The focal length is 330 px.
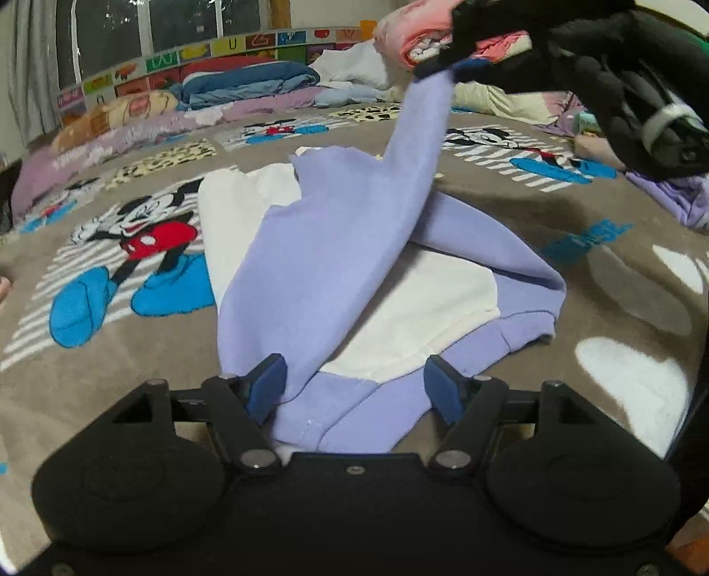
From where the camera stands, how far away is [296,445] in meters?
0.128

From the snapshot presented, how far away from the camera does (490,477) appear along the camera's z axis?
5.1 centimetres

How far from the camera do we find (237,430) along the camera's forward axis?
6.9cm

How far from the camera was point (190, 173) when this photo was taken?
491mm

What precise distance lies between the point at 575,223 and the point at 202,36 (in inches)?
70.47

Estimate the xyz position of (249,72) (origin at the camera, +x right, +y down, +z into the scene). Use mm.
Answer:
(-429, -854, 1076)

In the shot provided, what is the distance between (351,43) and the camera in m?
1.527

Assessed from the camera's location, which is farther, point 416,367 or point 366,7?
point 366,7

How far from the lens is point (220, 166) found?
0.498 meters

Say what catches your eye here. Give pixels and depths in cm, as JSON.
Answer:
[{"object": "brown cartoon-print blanket", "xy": [132, 310], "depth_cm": 20.3}]

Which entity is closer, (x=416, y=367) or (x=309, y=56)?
(x=416, y=367)

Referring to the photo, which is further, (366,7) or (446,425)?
(366,7)

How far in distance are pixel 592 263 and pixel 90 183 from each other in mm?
1045

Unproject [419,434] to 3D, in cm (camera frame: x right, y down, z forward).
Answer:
(2.8, 6.5, 13.2)

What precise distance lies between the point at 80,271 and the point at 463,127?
2.389ft

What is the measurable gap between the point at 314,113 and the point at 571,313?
38.09 inches

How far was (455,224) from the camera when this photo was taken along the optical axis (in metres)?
0.236

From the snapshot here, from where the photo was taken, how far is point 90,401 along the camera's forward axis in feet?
0.452
